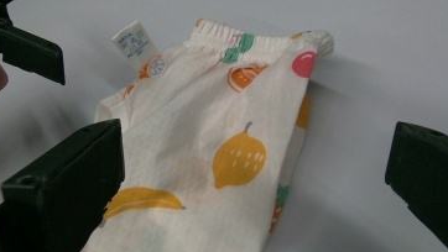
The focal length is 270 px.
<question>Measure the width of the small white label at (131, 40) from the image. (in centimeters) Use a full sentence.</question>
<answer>The small white label at (131, 40) has a width of 1.9 cm.</answer>
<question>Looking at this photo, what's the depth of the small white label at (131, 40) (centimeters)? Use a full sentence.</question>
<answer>The small white label at (131, 40) appears at a camera distance of 17.0 cm.</answer>
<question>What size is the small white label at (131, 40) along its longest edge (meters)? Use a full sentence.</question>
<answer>End to end, the small white label at (131, 40) spans about 0.027 m.</answer>
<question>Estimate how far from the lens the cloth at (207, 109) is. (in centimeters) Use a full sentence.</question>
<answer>The distance from the camera to the cloth at (207, 109) is 15.7 cm.</answer>
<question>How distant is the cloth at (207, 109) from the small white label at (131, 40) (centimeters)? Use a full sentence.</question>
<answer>The segment joining the small white label at (131, 40) and the cloth at (207, 109) has a length of 6.7 cm.</answer>
